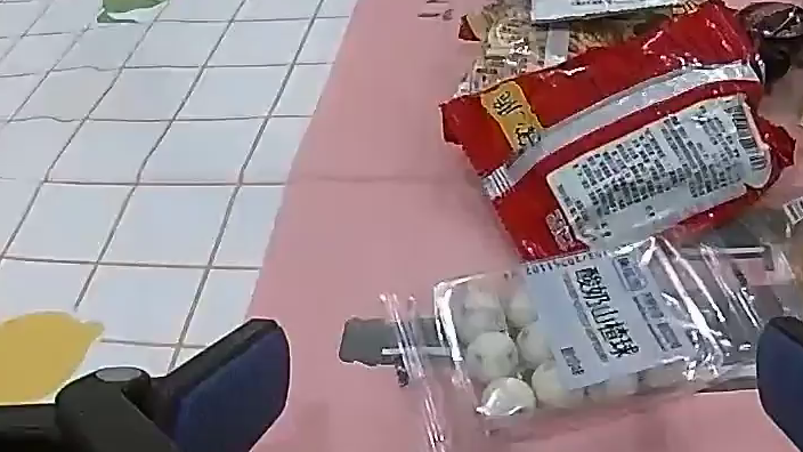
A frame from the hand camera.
[request] please estimate depth for the red pack
Tell me briefly.
[reply] The depth at the red pack is 30.0 centimetres.
[request] So how long's the red pack? Use a full sentence.
[reply] The object referred to as the red pack is roughly 11.2 centimetres long.
